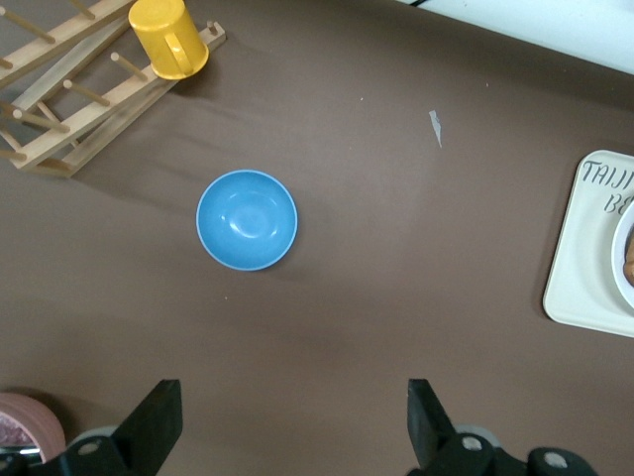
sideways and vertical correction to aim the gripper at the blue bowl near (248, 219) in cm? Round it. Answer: Left 9 centimeters, then up 6 centimeters
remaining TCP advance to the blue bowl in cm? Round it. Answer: 39 centimeters
